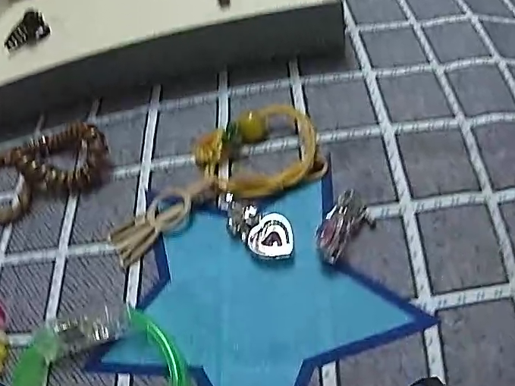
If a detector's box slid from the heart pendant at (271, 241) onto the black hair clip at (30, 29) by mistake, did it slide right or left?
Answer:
left
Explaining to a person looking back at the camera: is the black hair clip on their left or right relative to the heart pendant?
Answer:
right
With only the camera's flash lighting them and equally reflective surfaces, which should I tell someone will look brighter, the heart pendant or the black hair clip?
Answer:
the heart pendant
